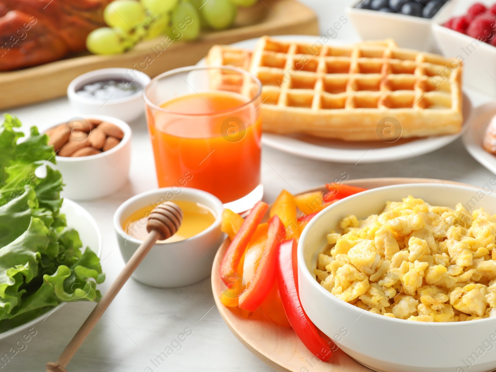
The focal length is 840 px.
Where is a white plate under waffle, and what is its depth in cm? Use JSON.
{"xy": [350, 147], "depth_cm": 69.3}
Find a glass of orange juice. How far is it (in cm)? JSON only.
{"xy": [207, 132], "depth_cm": 60.0}
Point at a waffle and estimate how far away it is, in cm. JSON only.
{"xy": [350, 88], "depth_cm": 72.6}
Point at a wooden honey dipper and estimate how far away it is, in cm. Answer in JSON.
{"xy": [157, 231], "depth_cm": 54.1}
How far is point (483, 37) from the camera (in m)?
0.768
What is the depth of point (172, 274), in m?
0.562
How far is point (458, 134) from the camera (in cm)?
68.2
